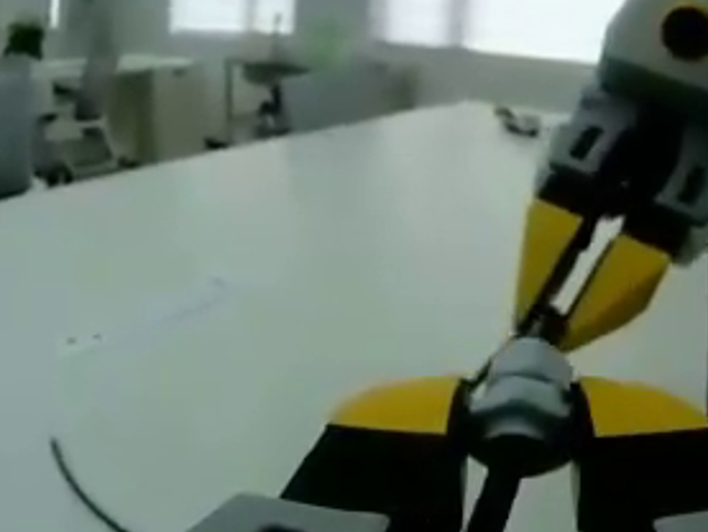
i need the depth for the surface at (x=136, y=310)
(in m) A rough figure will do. The depth of the surface at (x=136, y=310) is 0.66 meters.
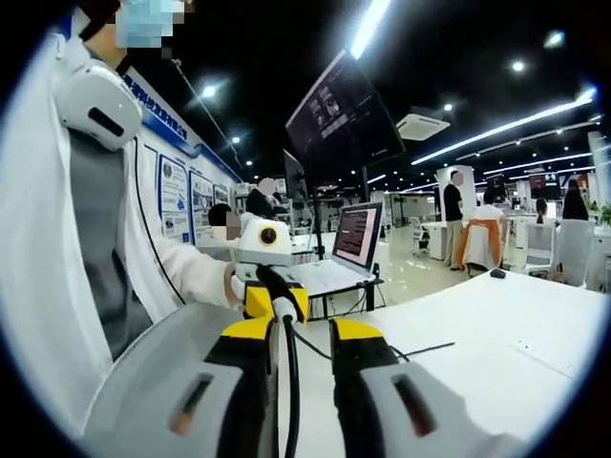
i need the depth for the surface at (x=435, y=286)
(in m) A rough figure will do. The depth of the surface at (x=435, y=286) is 2.27 meters.
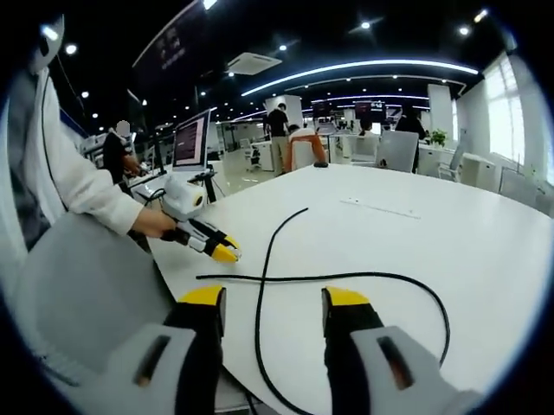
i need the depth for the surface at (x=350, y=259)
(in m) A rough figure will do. The depth of the surface at (x=350, y=259) is 0.34 meters.
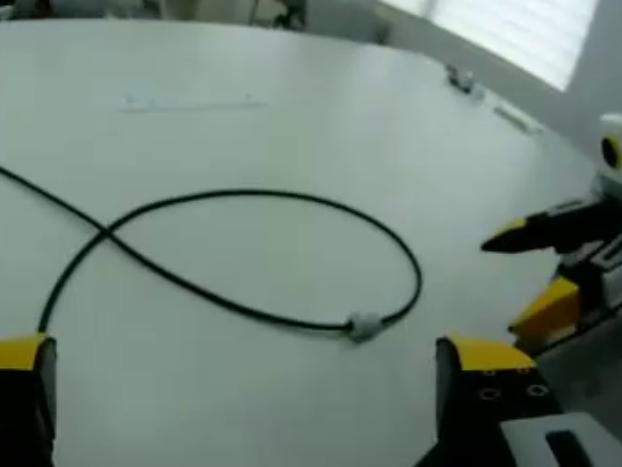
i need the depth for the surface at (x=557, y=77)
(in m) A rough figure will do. The depth of the surface at (x=557, y=77) is 1.89 meters.
